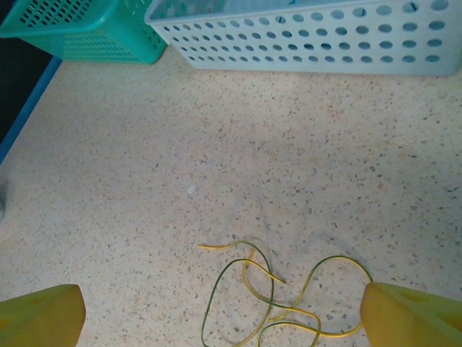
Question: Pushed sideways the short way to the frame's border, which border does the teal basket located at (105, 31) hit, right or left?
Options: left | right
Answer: left

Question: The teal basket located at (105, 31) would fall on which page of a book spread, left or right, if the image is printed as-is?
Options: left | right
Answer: left

